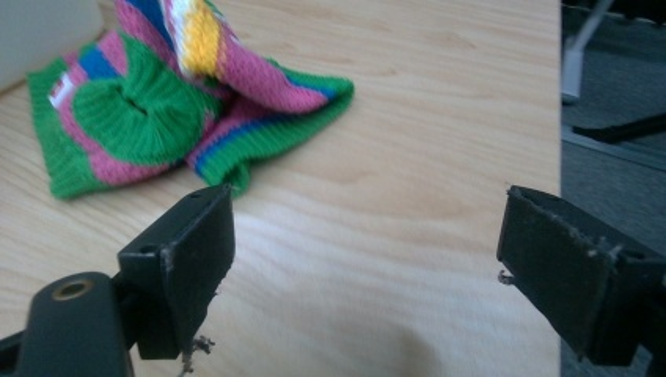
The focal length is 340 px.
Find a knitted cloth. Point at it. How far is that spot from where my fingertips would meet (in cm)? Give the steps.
Where the fingertips would meet: at (359, 208), depth ≈ 11.2 cm
Knitted cloth: at (145, 106), depth ≈ 15.7 cm
Ahead = object depth - fingertip depth = 15.7 - 11.2 = 4.5 cm
Right of the fingertips ≈ -9.6 cm
Down from the fingertips ≈ -4.5 cm
Total distance = sqrt(ahead^2 + right^2 + down^2) = sqrt(4.5^2 + (-9.6)^2 + (-4.5)^2) = 11.5 cm
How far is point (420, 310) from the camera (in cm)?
13.4
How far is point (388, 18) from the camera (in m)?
0.29
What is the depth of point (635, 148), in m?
1.10
